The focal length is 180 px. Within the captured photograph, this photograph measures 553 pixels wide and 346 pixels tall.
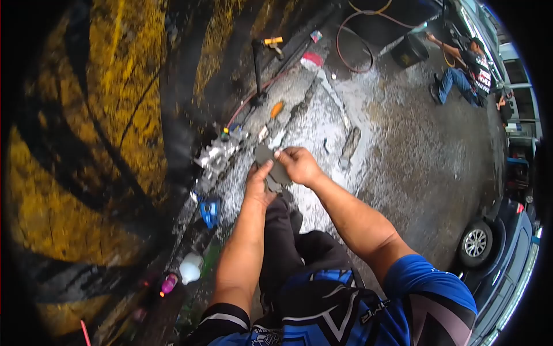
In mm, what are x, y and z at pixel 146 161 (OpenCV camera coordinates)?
(-376, -56, 405)

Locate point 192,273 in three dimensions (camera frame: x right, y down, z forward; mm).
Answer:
(-540, 588, 929)

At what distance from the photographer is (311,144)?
116.4 cm

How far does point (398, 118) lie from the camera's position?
1232mm

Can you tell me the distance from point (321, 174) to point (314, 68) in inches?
44.48

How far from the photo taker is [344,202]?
1.138 ft

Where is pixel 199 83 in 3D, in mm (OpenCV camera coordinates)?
(-246, -310, 461)

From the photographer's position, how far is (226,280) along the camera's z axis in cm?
31.5

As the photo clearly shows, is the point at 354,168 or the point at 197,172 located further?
the point at 354,168

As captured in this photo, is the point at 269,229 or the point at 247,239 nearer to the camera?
the point at 247,239

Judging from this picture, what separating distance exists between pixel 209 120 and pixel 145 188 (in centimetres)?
46.0

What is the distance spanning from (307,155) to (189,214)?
996 mm

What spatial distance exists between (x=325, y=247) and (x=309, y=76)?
44.59 inches

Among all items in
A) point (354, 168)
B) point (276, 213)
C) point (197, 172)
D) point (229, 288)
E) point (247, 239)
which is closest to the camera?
point (229, 288)

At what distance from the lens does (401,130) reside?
4.085 ft

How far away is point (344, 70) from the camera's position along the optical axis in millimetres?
1144

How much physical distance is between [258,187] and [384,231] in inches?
11.59

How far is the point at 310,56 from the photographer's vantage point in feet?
3.61

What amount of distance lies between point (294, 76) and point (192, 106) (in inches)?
34.53

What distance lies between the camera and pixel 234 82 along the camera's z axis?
0.76 m

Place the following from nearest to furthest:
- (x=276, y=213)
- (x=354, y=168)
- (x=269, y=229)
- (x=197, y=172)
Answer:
(x=269, y=229) → (x=276, y=213) → (x=197, y=172) → (x=354, y=168)

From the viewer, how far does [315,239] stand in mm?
742
